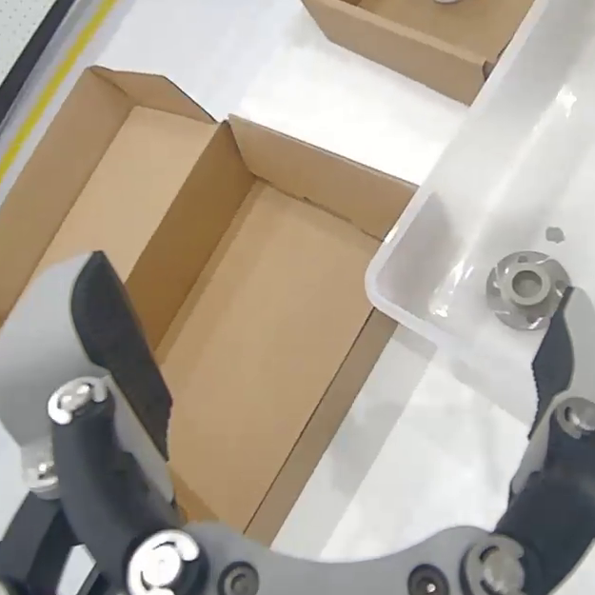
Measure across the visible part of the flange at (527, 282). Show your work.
Physical size ~ 5.3 cm
Endpoints: (506, 324), (542, 253)
Size in the image = sqrt((542 - 506)**2 + (324 - 253)**2) = 80 px
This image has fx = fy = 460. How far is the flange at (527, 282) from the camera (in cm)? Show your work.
Distance = focal length * physical size / size in the image = 460 * 5.3 / 80 = 30.5 cm
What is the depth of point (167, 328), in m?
0.44
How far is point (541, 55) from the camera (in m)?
0.31
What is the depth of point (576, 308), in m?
0.11
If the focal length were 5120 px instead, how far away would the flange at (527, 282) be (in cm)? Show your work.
Distance = focal length * physical size / size in the image = 5120 * 5.3 / 80 = 339.2 cm
